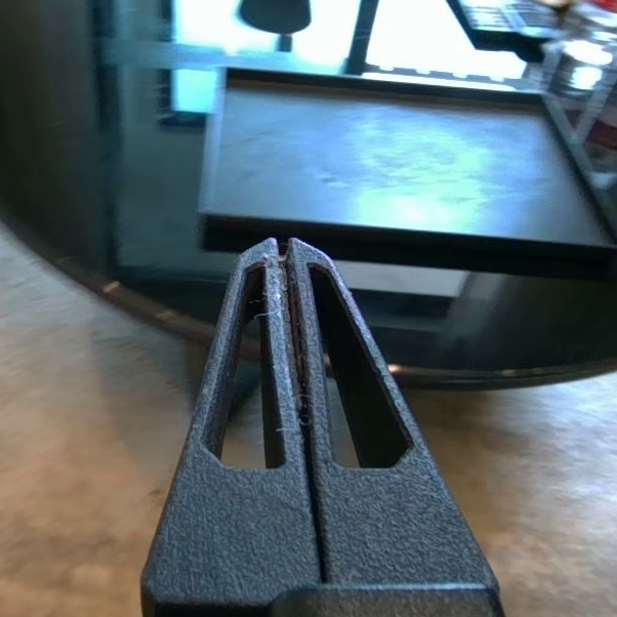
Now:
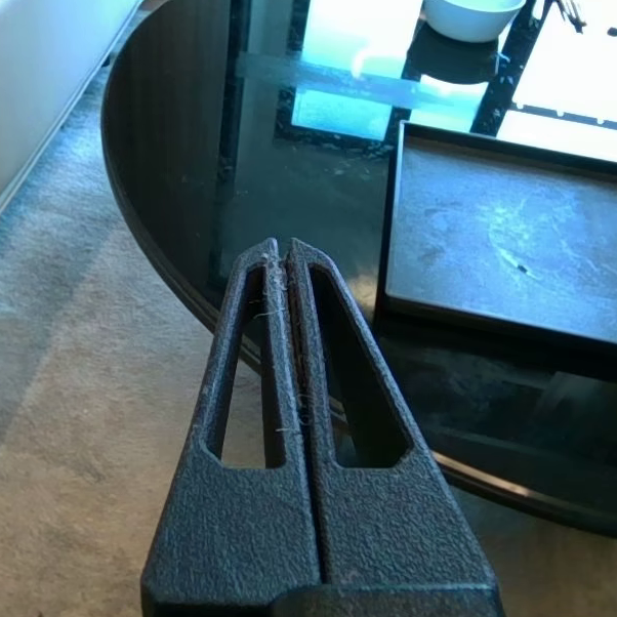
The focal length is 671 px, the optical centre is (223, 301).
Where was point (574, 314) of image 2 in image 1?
[377, 211]
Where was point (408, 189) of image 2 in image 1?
[227, 124]
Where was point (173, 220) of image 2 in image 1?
[6, 174]
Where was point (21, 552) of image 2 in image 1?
out of view
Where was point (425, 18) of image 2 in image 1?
out of view
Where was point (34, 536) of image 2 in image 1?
out of view
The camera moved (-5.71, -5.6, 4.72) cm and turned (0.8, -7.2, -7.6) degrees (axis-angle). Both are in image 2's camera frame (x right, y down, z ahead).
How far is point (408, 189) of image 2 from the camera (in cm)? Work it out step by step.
Same point in image 1: (227, 124)
Lens distortion: small
With the camera's turn undone = (227, 124) rotated by (-0.8, 7.2, 7.6) degrees = (334, 140)
Parallax in x = 334 - 408 = -74 px
Pixels from centre = 334 - 223 = 111 px
Depth = (focal length · move right - pixels from centre · move ahead) / parallax = (671 · (-5.71) - 111 · 4.72) / (-74) = (-3831.41 - 523.92) / (-74) = -4355.33 / (-74) = 58.9 cm
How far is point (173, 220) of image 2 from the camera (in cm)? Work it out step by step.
Same point in image 1: (6, 174)
Lens distortion: small
With the camera's turn undone = (6, 174) rotated by (-0.8, 7.2, 7.6) degrees = (113, 166)
Parallax in x = 113 - 173 = -60 px
Pixels from centre = 113 - 223 = -110 px
Depth = (focal length · move right - pixels from centre · move ahead) / parallax = (671 · (-5.71) - (-110) · 4.72) / (-60) = (-3831.41 - (-519.2)) / (-60) = -3312.21 / (-60) = 55.2 cm
